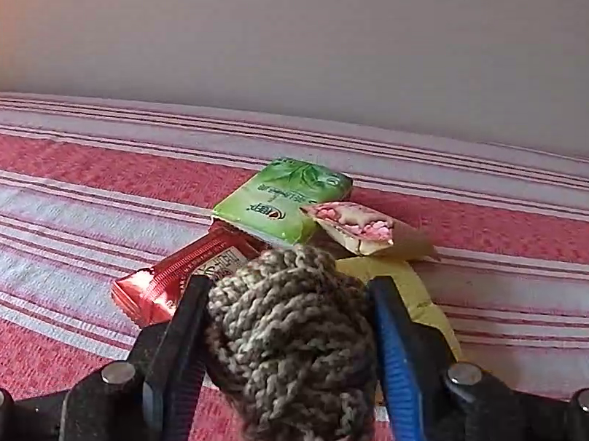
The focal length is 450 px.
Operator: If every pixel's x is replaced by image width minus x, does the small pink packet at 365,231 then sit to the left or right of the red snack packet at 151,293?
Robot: left
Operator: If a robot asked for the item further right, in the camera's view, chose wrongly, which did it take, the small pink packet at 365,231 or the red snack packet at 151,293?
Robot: the red snack packet
